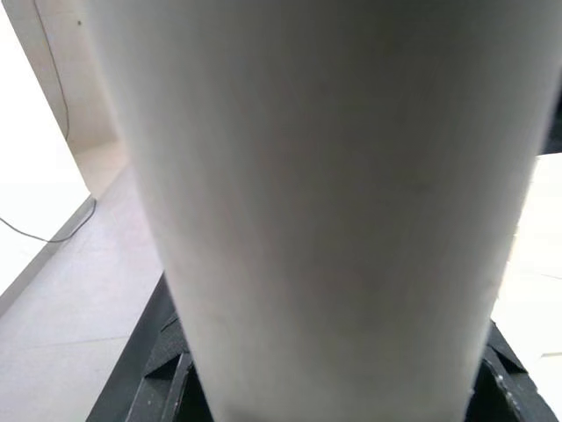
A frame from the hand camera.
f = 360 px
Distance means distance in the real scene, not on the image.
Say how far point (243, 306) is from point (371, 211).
2.3 cm
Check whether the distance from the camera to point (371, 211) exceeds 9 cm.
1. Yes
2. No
2
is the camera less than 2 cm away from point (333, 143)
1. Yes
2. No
2
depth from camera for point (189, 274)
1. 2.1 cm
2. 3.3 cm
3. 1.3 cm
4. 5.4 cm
4
